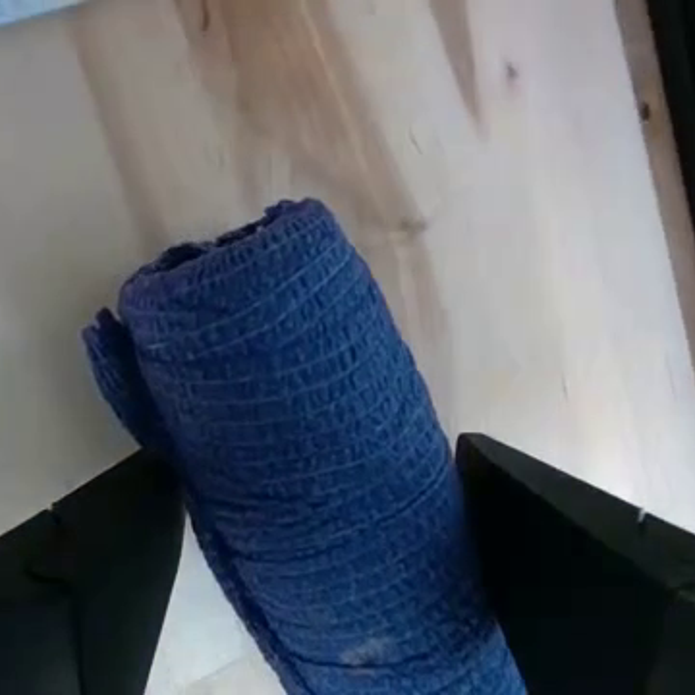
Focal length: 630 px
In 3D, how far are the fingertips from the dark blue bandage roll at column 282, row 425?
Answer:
1 inch
